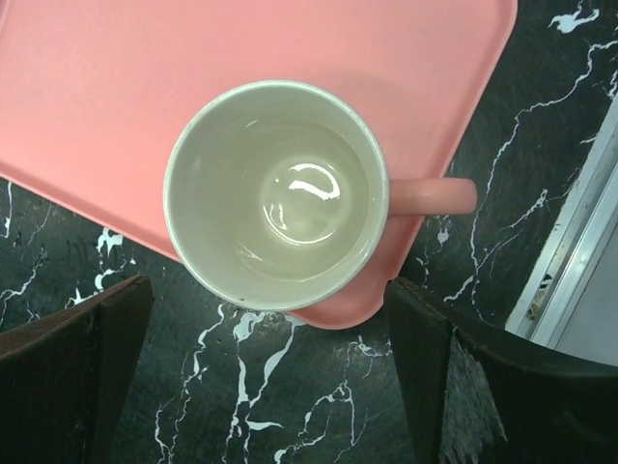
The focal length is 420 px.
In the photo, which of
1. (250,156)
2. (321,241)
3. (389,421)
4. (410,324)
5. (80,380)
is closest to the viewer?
(80,380)

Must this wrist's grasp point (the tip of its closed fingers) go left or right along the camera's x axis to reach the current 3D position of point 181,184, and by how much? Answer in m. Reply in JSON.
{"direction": "left", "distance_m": 0.032}

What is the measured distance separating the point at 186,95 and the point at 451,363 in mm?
224

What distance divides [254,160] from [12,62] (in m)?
0.200

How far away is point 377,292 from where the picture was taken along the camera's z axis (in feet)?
0.807

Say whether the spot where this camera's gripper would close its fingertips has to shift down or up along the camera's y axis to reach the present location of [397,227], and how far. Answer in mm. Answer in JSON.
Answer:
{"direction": "up", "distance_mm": 22}

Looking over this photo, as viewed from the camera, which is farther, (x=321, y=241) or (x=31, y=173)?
(x=31, y=173)

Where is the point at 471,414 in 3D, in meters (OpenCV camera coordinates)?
(0.032, 0.036, 0.083)

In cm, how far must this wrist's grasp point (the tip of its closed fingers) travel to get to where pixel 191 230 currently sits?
3.7

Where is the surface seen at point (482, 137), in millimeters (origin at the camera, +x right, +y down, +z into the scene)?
(97, -53, 239)

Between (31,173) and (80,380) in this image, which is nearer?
(80,380)

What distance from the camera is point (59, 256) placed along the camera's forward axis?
27.3cm

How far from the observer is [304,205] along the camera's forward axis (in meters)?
0.235

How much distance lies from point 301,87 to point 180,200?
61 mm

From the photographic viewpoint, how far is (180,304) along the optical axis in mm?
266

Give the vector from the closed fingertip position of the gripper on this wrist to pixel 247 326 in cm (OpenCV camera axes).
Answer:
(-2.3, 4.0, 11.3)

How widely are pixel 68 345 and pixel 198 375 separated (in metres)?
0.192

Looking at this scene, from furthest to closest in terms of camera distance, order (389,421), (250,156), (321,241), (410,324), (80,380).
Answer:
(389,421) → (321,241) → (250,156) → (410,324) → (80,380)

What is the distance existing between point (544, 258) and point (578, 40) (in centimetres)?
11.9

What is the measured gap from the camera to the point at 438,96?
237 millimetres

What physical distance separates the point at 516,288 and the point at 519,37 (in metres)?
0.139

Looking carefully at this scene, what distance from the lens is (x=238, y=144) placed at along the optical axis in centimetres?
17.5

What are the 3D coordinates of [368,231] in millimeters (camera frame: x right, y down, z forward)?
(21, 0, 148)

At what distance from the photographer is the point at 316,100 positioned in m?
0.147

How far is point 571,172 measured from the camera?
0.236 meters

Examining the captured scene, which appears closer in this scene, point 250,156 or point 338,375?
point 250,156

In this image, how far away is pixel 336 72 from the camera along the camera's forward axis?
0.242m
